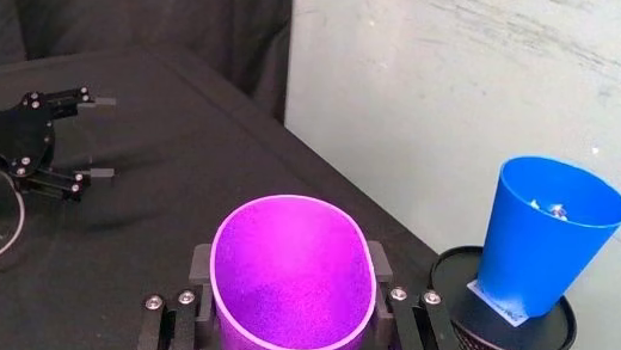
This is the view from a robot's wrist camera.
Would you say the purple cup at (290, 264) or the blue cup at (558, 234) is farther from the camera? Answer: The blue cup is farther.
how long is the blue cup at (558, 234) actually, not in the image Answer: It's about 9.2 centimeters long.
